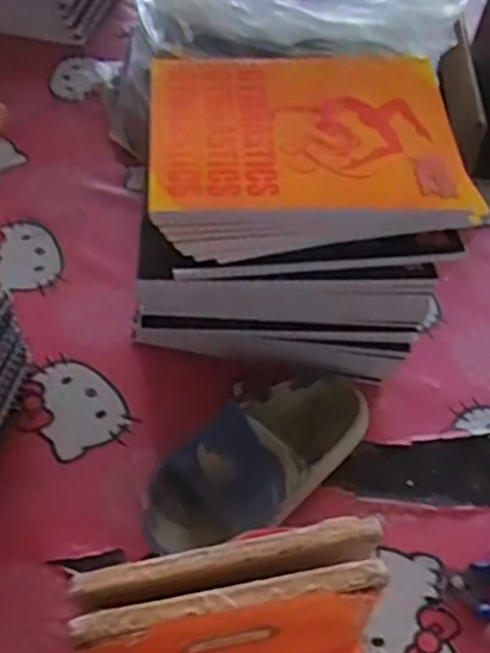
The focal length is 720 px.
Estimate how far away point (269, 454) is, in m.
0.45
